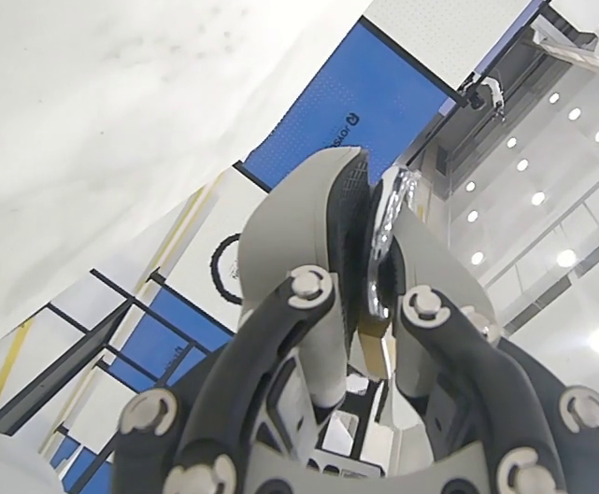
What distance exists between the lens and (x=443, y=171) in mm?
12926

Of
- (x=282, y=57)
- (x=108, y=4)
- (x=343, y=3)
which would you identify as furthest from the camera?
(x=343, y=3)

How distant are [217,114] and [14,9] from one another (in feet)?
0.75

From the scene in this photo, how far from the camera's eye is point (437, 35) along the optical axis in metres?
2.70

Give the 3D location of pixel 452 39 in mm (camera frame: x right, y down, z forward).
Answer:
(983, -1349, 2675)

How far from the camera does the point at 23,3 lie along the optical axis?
0.375 feet

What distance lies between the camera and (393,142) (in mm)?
3166

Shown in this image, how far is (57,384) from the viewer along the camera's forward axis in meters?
2.12

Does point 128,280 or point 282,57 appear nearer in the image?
point 282,57

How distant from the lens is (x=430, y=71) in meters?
2.83

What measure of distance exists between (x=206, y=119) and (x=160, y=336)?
4.87 meters

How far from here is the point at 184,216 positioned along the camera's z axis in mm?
3990

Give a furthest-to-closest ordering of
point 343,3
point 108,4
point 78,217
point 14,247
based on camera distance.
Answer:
point 343,3
point 78,217
point 14,247
point 108,4

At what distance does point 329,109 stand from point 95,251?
3.05 m

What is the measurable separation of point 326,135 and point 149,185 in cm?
310.2

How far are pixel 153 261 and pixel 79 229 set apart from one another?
409.1 centimetres

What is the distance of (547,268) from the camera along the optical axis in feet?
32.36

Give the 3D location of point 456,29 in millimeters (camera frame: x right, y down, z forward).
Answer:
(995, -1401, 2633)

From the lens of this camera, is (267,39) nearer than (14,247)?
No

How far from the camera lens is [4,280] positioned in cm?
26.0

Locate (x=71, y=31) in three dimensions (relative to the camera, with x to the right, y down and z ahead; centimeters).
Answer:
(-6.8, -6.4, 13.7)

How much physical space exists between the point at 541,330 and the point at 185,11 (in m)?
11.07
